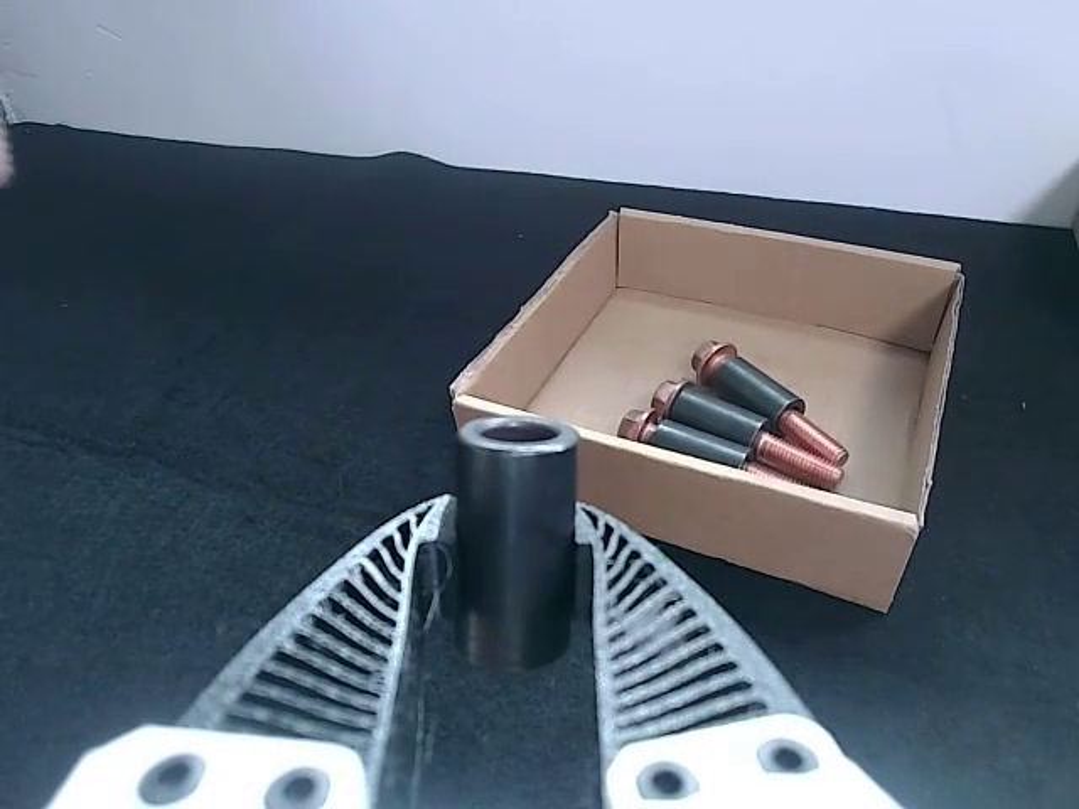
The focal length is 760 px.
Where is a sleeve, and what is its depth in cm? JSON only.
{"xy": [518, 538], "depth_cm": 11.4}
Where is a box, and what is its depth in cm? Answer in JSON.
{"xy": [742, 508], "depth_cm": 24.9}
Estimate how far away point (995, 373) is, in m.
0.343
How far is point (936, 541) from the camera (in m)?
0.273
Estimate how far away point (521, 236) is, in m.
0.478
